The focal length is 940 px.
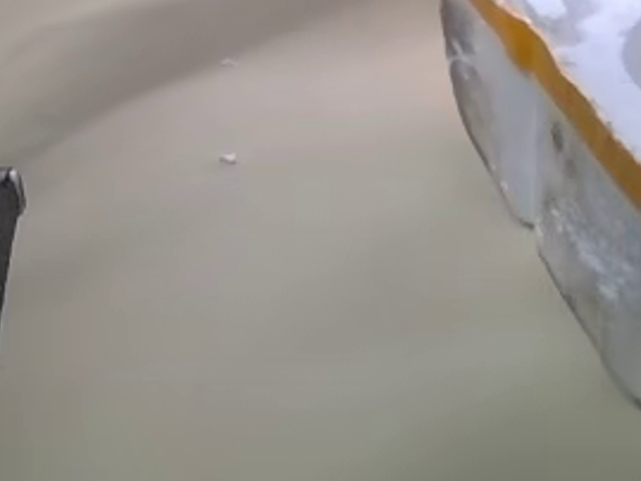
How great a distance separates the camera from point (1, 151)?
0.43m

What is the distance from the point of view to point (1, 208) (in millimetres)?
94

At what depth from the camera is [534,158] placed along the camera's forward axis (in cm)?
30.2

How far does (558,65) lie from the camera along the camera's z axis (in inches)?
10.02

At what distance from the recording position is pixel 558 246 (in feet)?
1.00

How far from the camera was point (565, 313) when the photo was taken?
0.33m

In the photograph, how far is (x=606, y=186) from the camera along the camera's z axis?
251 mm

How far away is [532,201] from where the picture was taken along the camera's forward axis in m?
0.33
